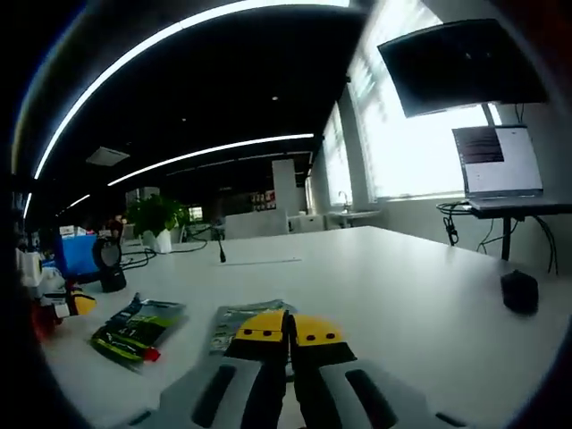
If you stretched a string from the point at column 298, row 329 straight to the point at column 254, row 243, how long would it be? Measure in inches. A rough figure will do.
~33 inches.
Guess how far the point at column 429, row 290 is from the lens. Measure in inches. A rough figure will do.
~9 inches.
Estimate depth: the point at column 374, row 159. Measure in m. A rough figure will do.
~1.88 metres.
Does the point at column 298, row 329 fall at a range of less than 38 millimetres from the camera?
No.
